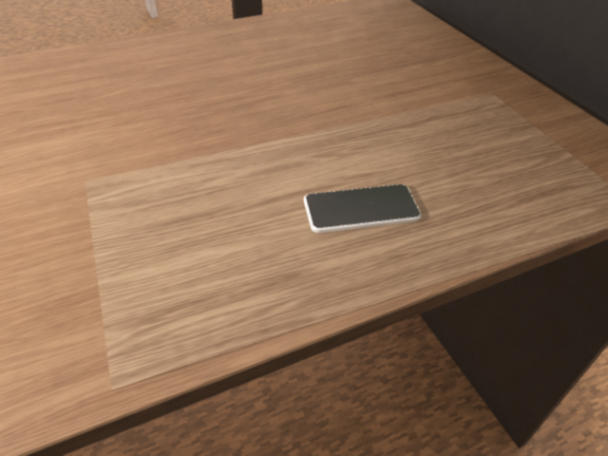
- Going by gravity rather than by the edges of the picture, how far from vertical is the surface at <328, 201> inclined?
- ~90°
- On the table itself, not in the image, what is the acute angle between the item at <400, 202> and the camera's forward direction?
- ~79°
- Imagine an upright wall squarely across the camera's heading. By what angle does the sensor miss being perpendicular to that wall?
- ~45°
